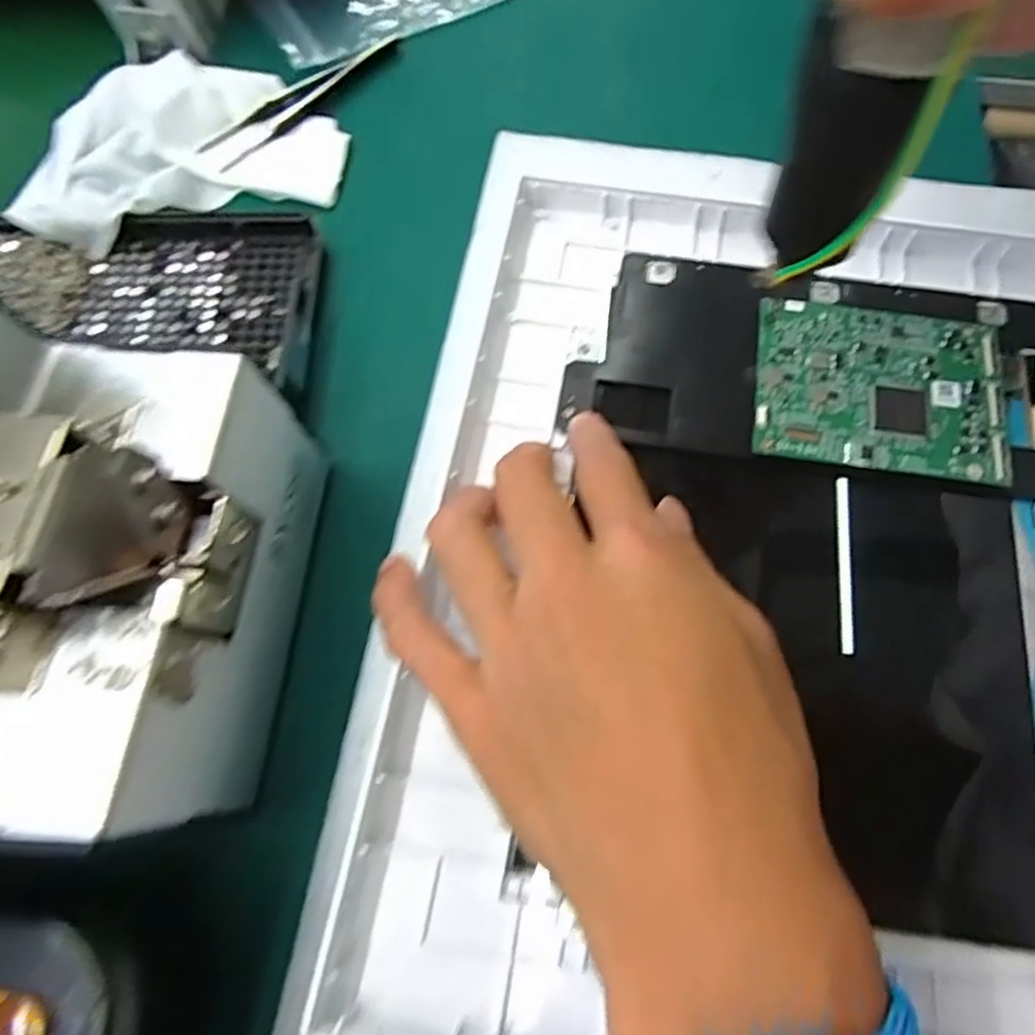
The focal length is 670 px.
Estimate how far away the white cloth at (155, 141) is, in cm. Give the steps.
Edge pixels: (3, 213), (349, 136)
Physical span parallel to the image plane ~ 16.3 cm
Apparent span = sqrt((349 - 3)**2 + (213 - 136)**2) = 354 px
Distance = focal length * physical span / apparent span = 670 * 16.3 / 354 = 30.9 cm
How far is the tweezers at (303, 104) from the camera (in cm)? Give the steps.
Edge pixels: (229, 159), (395, 45)
Physical span parallel to the image plane ~ 10.0 cm
Apparent span = sqrt((395 - 229)**2 + (159 - 45)**2) = 201 px
Distance = focal length * physical span / apparent span = 670 * 10.0 / 201 = 33.3 cm
